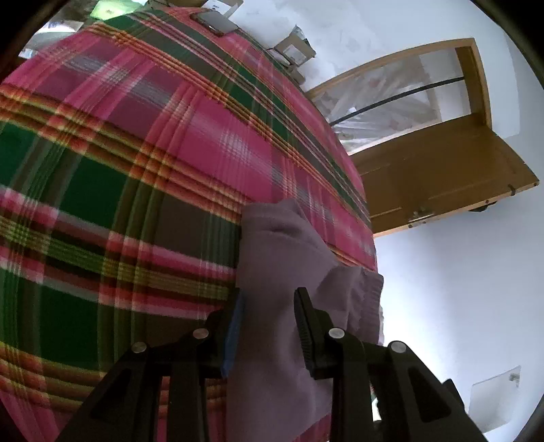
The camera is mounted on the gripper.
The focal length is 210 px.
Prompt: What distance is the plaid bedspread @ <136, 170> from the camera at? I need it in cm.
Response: 10.8 centimeters

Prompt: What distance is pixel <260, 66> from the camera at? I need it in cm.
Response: 30.0 centimeters

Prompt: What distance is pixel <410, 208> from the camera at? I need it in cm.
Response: 105.6 centimeters

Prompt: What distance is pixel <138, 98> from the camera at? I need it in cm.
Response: 11.0 centimeters

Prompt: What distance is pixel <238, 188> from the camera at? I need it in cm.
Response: 17.7 centimeters

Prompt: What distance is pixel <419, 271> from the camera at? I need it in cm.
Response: 112.5 centimeters

